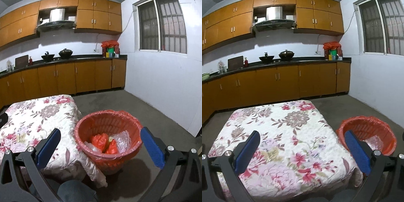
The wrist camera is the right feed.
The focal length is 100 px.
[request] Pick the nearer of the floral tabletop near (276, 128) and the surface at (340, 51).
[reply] the floral tabletop near (276, 128)
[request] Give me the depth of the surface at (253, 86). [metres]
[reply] 1.69m
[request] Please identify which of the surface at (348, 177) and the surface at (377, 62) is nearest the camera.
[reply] the surface at (348, 177)
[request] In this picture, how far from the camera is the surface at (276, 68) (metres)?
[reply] 1.69m
